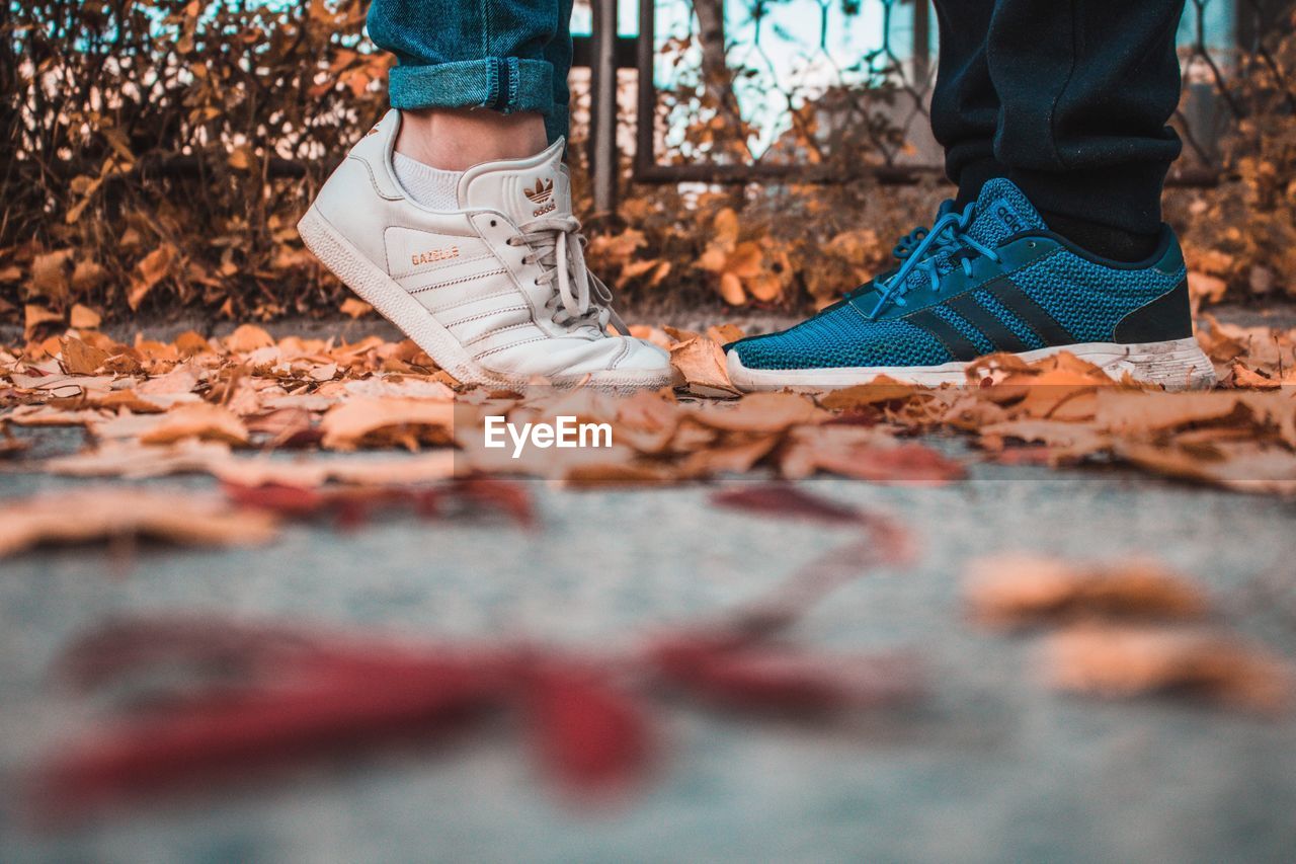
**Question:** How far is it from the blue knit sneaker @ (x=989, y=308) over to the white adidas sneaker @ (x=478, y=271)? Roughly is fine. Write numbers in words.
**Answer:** thirty-one centimetres

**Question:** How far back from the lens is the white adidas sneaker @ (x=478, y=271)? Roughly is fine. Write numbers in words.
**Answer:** ninety centimetres

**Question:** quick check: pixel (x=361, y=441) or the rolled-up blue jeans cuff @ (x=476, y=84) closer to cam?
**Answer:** pixel (x=361, y=441)

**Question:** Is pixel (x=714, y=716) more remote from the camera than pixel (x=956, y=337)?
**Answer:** no

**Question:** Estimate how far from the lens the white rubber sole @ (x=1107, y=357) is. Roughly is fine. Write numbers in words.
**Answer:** eighty-nine centimetres

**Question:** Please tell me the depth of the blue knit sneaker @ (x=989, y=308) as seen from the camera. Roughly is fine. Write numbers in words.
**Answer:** eighty-nine centimetres

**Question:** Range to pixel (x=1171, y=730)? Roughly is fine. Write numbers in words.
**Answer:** forty-four centimetres

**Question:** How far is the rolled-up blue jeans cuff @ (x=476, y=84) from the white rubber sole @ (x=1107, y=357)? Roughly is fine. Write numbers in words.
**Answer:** forty-two centimetres

